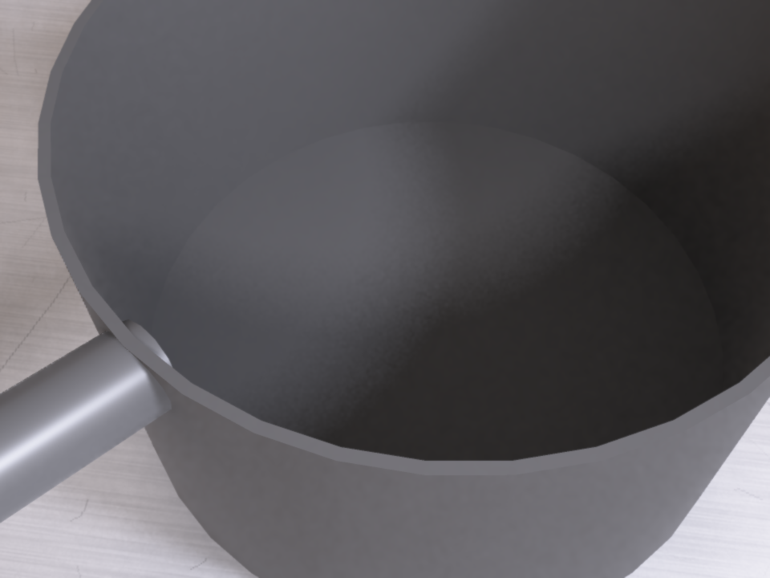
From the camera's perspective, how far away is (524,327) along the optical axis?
35.6 centimetres

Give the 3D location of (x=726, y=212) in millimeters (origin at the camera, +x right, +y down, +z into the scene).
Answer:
(108, -24, 341)

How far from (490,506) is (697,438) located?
0.045 meters

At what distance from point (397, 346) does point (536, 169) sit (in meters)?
0.091

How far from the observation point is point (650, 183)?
37.7 centimetres

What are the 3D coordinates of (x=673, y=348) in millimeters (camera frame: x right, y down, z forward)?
(94, 20, 351)

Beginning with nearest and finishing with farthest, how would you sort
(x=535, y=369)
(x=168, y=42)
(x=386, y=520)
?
(x=386, y=520), (x=168, y=42), (x=535, y=369)

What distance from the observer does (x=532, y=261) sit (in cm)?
37.1

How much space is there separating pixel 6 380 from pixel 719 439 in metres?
0.228

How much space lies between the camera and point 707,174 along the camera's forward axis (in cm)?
34.5

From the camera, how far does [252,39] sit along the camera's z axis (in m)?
0.347

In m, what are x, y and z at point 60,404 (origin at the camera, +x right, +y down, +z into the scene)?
(-0.064, 0.023, 0.213)

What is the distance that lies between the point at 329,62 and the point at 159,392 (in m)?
0.181

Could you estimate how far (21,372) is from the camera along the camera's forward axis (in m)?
0.351

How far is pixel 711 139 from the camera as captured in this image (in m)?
0.337

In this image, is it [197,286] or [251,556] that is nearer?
[251,556]

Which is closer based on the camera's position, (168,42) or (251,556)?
(251,556)

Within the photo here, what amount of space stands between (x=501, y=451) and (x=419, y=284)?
67mm

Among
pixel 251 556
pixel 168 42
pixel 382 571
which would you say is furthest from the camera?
pixel 168 42

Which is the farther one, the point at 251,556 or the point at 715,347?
the point at 715,347

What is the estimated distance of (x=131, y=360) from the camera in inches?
8.74

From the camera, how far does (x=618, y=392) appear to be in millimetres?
342

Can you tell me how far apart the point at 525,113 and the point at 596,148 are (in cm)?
2.9
